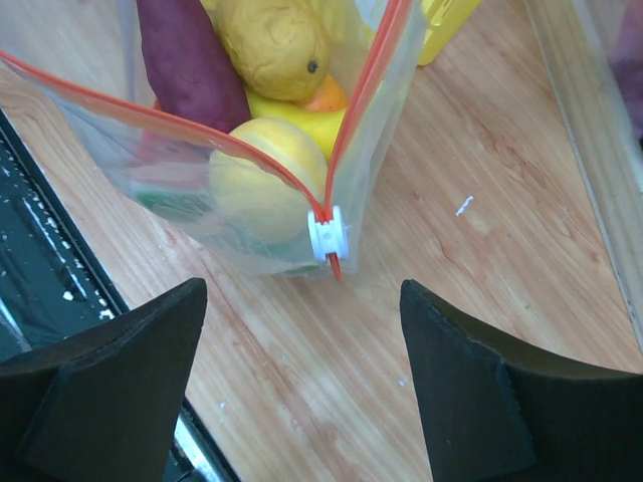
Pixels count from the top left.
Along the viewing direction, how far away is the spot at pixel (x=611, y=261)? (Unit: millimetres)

367 millimeters.

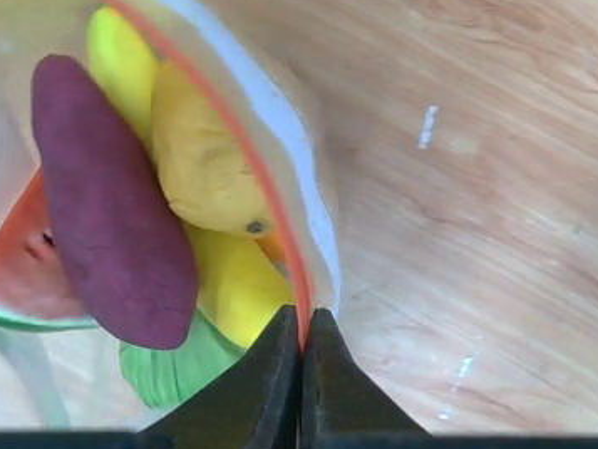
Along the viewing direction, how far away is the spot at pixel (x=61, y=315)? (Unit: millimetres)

247 millimeters.

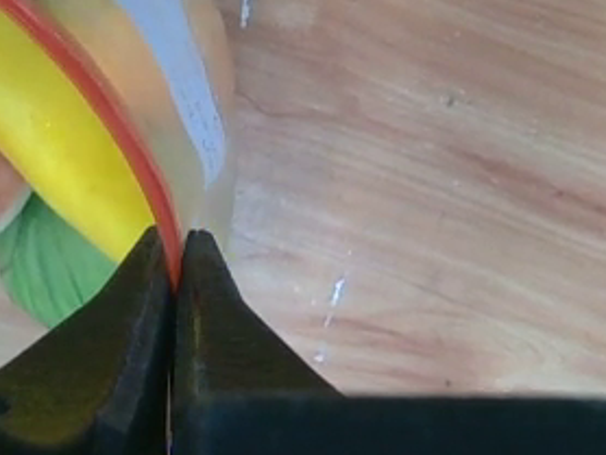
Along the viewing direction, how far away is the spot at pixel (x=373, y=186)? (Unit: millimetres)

402 millimeters.

